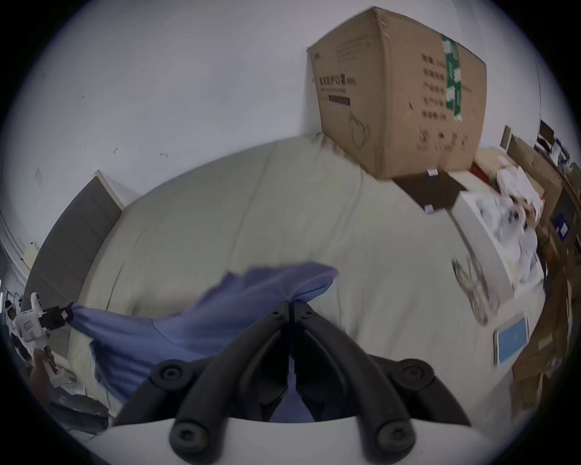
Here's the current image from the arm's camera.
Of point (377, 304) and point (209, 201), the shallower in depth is point (377, 304).
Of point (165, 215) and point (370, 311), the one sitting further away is point (165, 215).
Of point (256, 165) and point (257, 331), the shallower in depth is point (257, 331).
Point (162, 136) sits 69.7 cm from the camera.
